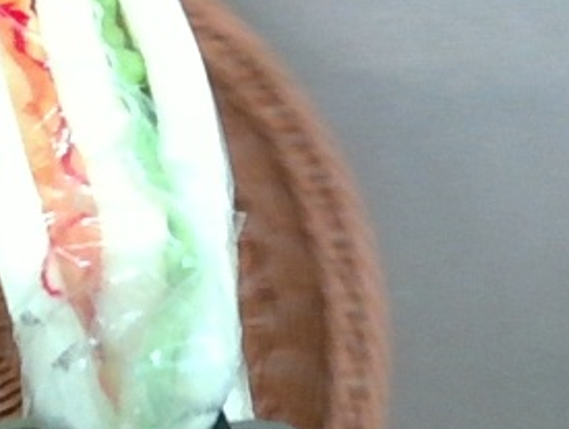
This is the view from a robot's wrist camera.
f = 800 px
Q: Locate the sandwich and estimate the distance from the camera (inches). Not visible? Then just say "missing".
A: <98, 245>, 5.0 in
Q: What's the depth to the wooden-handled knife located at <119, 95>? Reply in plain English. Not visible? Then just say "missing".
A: missing
